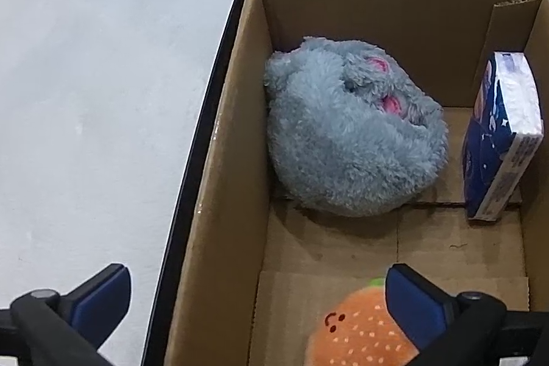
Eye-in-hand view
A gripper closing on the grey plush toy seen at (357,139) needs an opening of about 0.087m.
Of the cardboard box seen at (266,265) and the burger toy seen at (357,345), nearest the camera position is the burger toy.
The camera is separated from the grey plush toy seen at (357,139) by 0.185m.
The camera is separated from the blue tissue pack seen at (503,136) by 0.170m.
